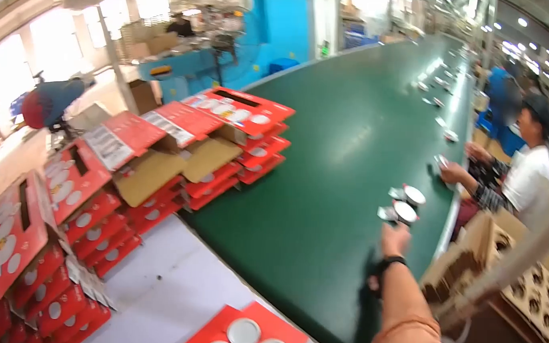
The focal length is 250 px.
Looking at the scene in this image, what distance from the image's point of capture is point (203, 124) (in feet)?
2.332

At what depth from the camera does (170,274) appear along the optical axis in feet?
1.971

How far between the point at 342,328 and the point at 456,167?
78.7 centimetres

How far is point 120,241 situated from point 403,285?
699 millimetres

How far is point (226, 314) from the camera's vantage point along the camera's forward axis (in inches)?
19.50

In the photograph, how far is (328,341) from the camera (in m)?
0.454

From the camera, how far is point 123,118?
0.696 m

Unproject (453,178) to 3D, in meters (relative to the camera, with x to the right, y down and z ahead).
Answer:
(0.726, 0.001, 0.807)

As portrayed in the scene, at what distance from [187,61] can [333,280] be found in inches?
85.52

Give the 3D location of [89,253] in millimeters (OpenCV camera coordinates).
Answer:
(-483, 199, 481)

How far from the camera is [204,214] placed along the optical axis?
2.441ft

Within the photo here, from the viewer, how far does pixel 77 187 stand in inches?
17.50

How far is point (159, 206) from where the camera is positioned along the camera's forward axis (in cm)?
69.9

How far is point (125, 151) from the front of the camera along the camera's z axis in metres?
0.537

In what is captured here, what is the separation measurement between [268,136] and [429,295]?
0.657 meters

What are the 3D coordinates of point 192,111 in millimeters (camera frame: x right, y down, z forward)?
(-271, -209, 782)
